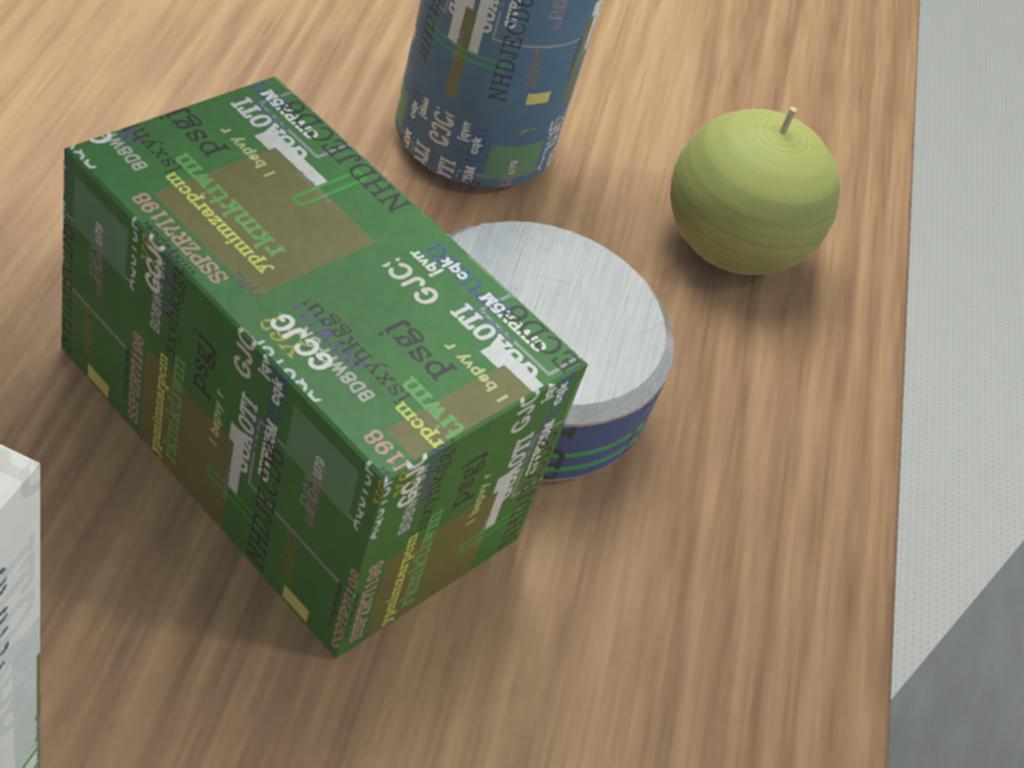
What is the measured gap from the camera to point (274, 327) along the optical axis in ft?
1.163

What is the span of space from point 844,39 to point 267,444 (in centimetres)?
40.0

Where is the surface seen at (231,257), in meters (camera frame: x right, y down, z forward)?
(-0.070, -0.032, 0.367)

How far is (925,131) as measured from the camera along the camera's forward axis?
232.2 cm

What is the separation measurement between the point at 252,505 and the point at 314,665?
0.045 metres

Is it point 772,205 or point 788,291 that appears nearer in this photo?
point 772,205

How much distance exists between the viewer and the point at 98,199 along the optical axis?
14.86 inches

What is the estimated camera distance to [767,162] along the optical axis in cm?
49.3

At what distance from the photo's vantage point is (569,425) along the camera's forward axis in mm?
422

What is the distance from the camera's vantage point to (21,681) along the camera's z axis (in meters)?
0.213

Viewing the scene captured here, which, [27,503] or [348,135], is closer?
[27,503]

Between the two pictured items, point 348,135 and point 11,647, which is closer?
point 11,647

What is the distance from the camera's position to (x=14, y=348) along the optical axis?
43.2 cm

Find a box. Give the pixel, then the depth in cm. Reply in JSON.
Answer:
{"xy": [308, 354], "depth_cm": 35.1}

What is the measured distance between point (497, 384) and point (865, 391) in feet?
0.637

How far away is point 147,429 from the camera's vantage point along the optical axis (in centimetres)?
41.4

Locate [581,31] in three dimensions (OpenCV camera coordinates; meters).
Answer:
(0.023, -0.117, 0.487)

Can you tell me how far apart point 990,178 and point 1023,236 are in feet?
0.428
